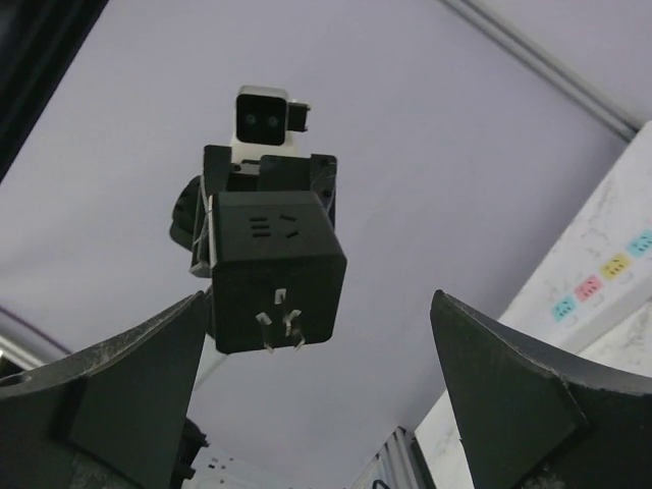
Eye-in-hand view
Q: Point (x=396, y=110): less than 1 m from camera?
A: yes
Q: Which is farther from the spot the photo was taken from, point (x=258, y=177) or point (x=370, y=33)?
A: For point (x=258, y=177) versus point (x=370, y=33), the deeper object is point (x=370, y=33).
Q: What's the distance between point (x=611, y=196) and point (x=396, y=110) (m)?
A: In the real scene, point (x=611, y=196) and point (x=396, y=110) are separated by 0.393 m, point to point.
